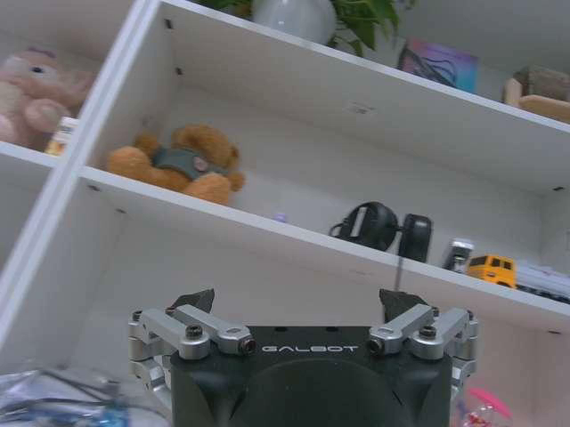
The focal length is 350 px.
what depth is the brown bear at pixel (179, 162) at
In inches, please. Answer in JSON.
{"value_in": 25}

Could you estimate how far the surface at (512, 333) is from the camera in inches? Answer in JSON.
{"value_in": 30}

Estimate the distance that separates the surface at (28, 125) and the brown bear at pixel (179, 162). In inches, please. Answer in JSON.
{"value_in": 11}

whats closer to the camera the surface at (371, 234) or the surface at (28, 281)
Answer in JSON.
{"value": "surface at (28, 281)"}

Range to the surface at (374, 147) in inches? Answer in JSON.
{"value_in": 33}

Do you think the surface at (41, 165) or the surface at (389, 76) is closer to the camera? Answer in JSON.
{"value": "surface at (41, 165)"}

